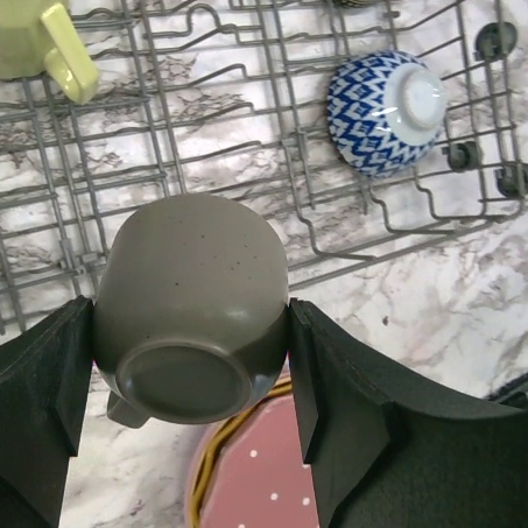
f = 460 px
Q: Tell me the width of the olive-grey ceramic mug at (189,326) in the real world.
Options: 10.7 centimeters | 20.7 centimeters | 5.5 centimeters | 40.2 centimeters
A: 5.5 centimeters
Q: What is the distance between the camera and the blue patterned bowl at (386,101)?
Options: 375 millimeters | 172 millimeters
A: 375 millimeters
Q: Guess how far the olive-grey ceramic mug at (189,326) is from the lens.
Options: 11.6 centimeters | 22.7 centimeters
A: 11.6 centimeters
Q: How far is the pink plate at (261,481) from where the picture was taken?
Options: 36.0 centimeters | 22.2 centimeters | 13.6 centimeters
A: 36.0 centimeters
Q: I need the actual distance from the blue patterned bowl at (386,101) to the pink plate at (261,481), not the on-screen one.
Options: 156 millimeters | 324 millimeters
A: 324 millimeters
